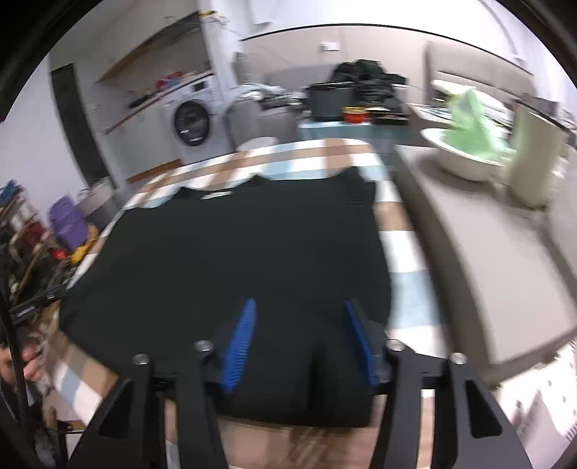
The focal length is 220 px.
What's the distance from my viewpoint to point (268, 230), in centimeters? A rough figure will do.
30 centimeters
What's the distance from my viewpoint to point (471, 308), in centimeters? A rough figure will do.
15 centimeters
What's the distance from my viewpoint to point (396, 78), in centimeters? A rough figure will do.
152 centimeters
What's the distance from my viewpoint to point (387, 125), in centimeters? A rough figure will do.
99 centimeters
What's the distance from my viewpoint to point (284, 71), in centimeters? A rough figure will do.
200 centimeters
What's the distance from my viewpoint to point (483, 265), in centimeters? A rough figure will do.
16 centimeters
